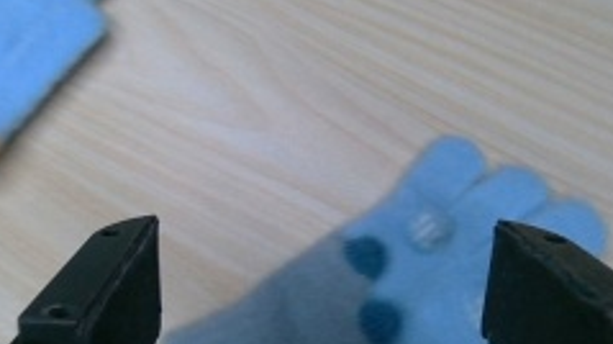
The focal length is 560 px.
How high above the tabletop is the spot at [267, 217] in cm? It's 0.0 centimeters up.
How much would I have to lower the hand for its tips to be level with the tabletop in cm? The tips are 6.1 centimeters up.
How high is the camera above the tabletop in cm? It's 17.0 centimeters up.
